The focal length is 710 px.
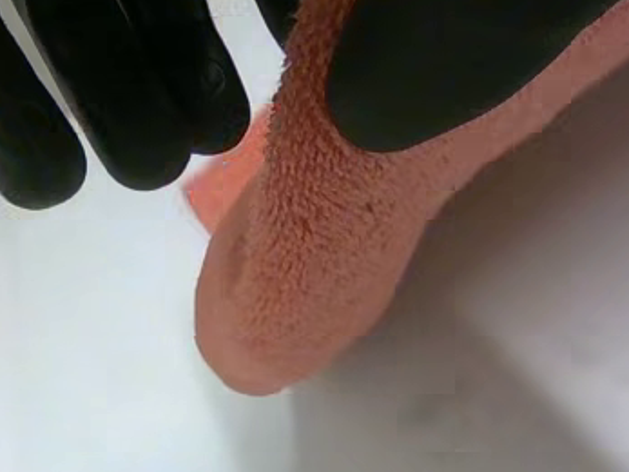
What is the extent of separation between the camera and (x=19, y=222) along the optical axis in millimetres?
612

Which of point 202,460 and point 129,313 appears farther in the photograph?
point 129,313

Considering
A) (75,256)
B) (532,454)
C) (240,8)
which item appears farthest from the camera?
(240,8)

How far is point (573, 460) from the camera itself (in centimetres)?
21.3

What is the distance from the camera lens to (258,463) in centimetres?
28.0

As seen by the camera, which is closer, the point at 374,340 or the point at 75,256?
the point at 374,340

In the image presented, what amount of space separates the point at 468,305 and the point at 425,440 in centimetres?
5.1

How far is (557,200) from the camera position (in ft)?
0.905

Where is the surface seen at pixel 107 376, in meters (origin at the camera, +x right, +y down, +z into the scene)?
(-0.113, 0.077, 0.381)

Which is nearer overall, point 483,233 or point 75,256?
point 483,233

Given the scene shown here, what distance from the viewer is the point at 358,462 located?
254mm

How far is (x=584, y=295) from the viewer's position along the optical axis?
244 mm

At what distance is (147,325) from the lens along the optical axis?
1.273ft

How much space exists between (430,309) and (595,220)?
2.56 inches

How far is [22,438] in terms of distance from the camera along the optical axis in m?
0.393

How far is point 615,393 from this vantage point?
21.8 centimetres

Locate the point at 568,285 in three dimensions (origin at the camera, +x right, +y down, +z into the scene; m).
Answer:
(0.083, 0.016, 0.250)

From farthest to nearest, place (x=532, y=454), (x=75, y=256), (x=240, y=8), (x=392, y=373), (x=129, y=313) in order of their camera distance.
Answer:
(x=240, y=8) > (x=75, y=256) > (x=129, y=313) > (x=392, y=373) > (x=532, y=454)

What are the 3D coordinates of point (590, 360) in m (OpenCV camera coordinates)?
(0.082, 0.037, 0.229)

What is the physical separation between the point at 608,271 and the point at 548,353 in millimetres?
34

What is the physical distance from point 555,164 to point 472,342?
82 mm

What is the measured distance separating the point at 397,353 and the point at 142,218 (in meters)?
0.256

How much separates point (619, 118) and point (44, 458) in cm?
31.8
